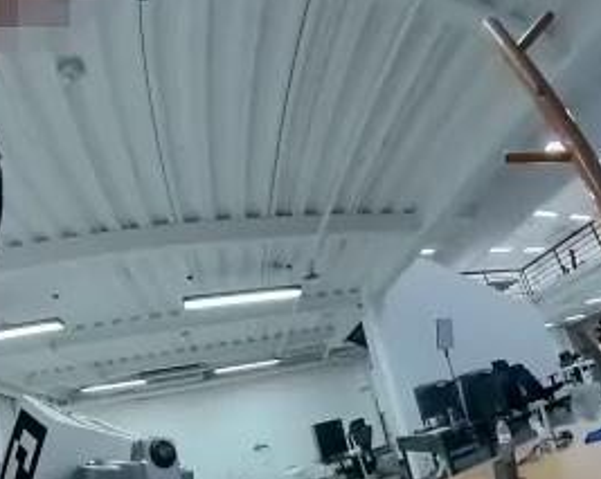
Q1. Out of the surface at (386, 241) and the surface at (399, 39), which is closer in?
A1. surface at (399, 39)

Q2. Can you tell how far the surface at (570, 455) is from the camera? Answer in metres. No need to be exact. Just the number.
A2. 0.9

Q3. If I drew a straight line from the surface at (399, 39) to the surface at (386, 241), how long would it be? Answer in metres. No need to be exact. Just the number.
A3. 2.3

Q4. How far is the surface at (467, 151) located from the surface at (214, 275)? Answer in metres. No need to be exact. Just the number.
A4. 2.7

